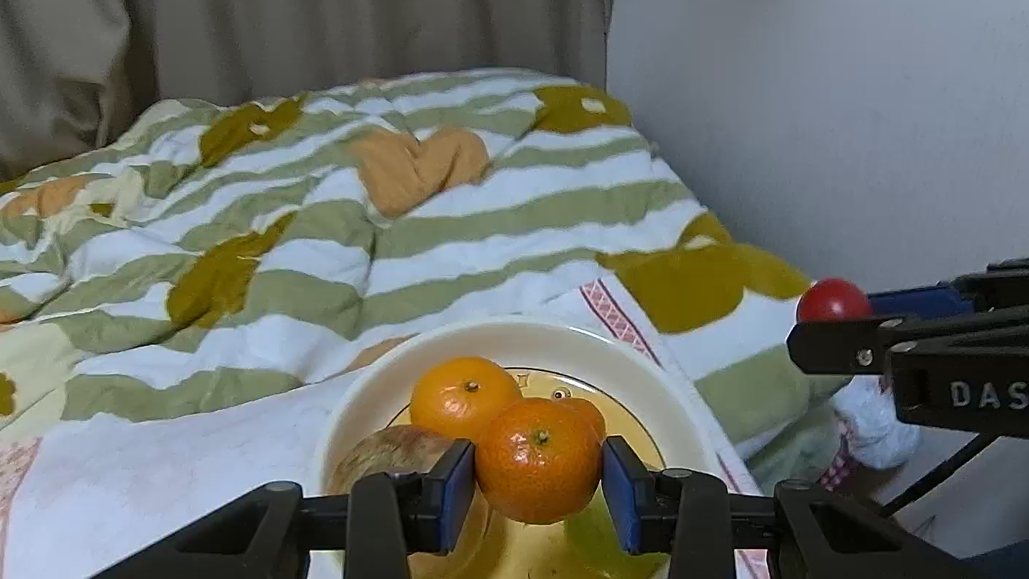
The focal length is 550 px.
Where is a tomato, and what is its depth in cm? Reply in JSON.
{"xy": [831, 297], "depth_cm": 17.7}
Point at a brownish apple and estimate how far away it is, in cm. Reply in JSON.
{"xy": [385, 454], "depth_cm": 21.7}
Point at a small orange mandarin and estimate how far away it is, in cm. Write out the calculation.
Position in the image: (538, 460)
Endpoints: (540, 398), (540, 525)
Apparent span = 525 - 398 = 127 px
Real span ≈ 3.6 cm
Distance = focal length · real span / apparent span = 550 · 3.6 / 127 = 15.6 cm
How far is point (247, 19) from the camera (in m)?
0.999
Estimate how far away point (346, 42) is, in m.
1.128
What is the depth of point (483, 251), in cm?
71.7
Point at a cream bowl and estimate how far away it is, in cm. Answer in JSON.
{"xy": [633, 359], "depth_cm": 30.8}
